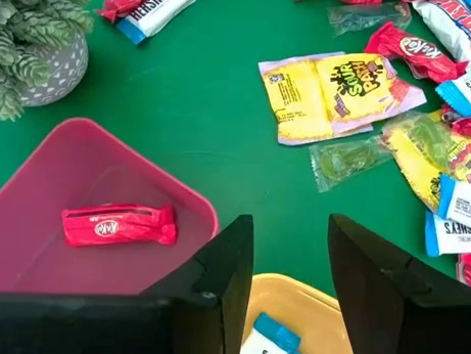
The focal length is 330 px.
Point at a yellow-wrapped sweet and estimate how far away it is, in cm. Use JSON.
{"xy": [434, 152], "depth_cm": 25.0}
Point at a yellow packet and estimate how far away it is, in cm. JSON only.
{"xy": [369, 94], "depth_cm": 26.5}
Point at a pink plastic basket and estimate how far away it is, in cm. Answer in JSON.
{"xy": [10, 255], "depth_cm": 24.1}
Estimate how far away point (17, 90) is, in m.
0.222
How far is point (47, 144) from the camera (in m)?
0.209
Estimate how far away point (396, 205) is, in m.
0.259
